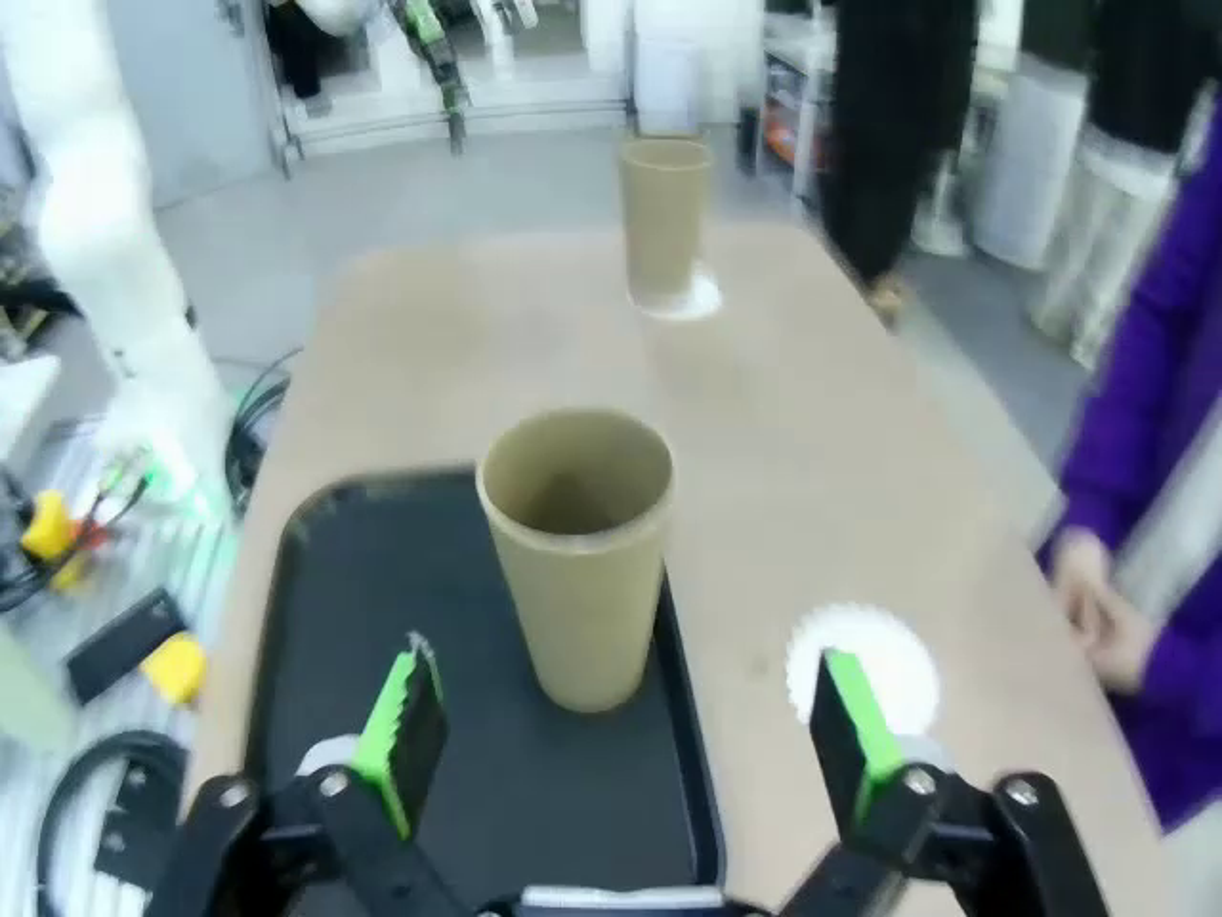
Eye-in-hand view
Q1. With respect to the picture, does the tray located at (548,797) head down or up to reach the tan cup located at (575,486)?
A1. up

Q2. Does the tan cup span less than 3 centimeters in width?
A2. no

